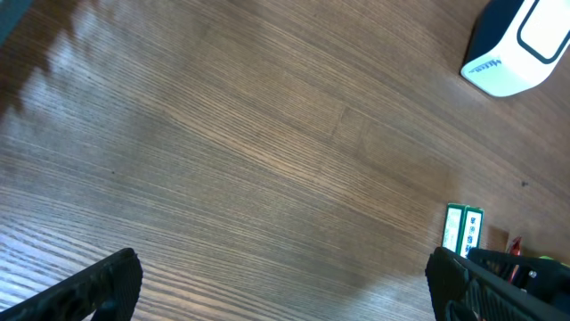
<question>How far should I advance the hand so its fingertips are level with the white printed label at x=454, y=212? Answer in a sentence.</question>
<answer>In the pointing direction, the distance still to close between the jaws and the white printed label at x=454, y=212 is 9.1 inches.</answer>
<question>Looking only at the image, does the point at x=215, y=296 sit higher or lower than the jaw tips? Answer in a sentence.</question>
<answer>The point at x=215, y=296 is lower in the image.</answer>
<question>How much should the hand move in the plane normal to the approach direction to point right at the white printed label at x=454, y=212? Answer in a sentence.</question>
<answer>It's 8.5 inches to the right and 5.8 inches down in the gripper's frame.</answer>
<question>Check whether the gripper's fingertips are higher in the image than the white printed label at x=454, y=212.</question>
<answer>No.</answer>
